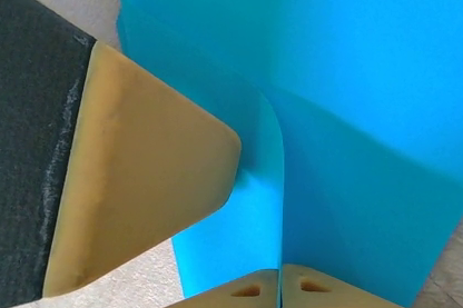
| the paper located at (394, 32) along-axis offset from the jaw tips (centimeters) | 1.0 |
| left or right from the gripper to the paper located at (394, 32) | right |
